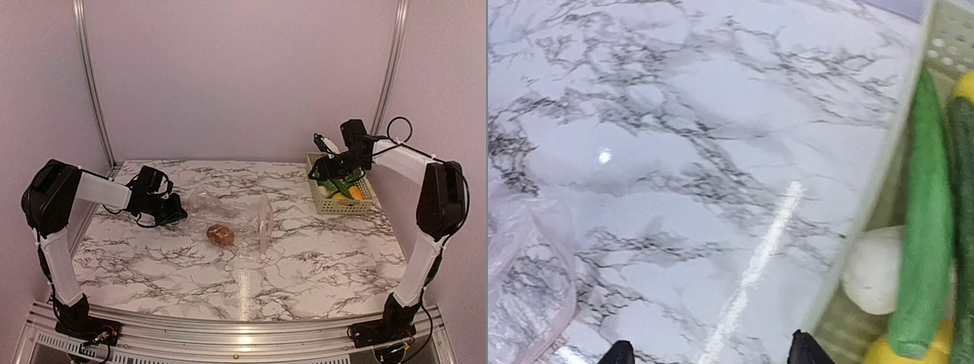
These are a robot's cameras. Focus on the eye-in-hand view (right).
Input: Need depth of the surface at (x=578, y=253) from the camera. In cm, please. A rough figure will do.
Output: 27 centimeters
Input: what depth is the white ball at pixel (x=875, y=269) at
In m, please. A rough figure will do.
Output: 0.18 meters
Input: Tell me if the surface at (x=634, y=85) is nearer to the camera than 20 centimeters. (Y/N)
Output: N
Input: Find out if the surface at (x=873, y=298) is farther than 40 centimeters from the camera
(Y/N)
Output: N
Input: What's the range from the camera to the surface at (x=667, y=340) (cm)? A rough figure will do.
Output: 24 centimeters
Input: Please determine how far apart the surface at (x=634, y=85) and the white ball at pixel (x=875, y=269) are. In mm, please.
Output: 263 millimeters
